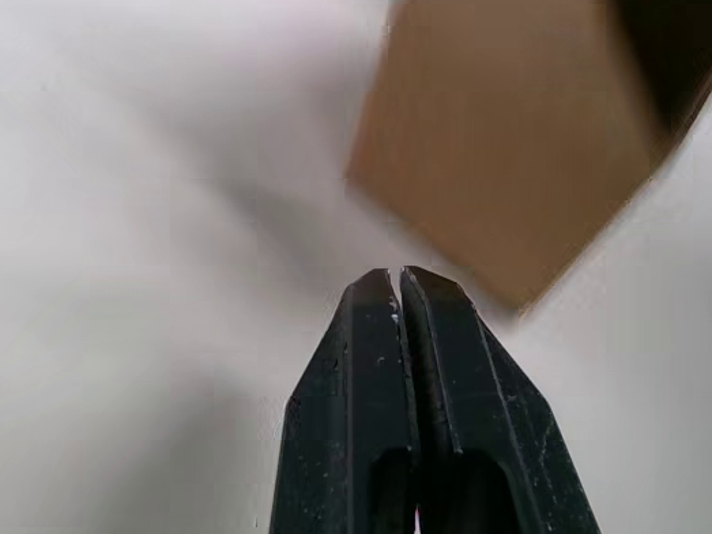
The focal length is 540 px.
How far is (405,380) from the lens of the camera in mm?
65

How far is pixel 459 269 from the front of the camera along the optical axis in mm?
134

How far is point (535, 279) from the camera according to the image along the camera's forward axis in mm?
126

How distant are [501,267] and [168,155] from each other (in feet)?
0.28

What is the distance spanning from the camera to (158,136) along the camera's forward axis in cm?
13.6

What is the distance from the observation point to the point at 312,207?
13.6cm

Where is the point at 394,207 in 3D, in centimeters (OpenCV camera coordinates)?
(1.0, -1.5, 14.0)

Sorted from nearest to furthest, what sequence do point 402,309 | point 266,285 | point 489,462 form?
point 489,462 < point 402,309 < point 266,285

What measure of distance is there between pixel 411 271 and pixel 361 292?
1.2 centimetres

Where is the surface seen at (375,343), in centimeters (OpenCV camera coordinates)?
(0.2, 1.0, 6.9)

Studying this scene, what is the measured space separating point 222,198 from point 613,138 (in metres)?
0.09

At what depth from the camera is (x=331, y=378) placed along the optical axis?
6.7 centimetres

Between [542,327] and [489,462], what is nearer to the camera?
[489,462]

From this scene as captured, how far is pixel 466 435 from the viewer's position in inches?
2.31

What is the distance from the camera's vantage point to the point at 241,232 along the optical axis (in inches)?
4.95

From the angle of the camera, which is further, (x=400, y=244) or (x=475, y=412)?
(x=400, y=244)

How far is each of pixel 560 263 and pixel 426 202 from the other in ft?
0.11
